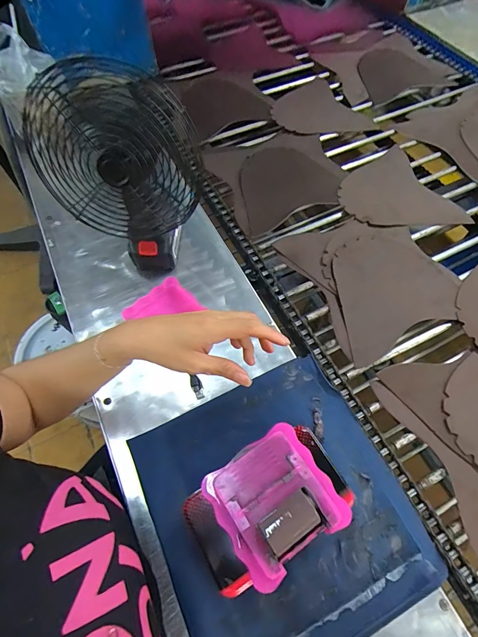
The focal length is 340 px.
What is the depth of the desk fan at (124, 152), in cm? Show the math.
Edge pixels: (143, 70), (143, 275)
Real size ~ 29.7 cm
Size in the image = 275 - 70 = 205 px
Depth = focal length * real size / size in the image = 340 * 29.7 / 205 = 49.3 cm
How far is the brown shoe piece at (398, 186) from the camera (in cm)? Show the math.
Edge pixels: (343, 208), (461, 208)
Real size ~ 25.1 cm
Size in the image = 461 - 343 = 118 px
Depth = focal length * real size / size in the image = 340 * 25.1 / 118 = 72.3 cm
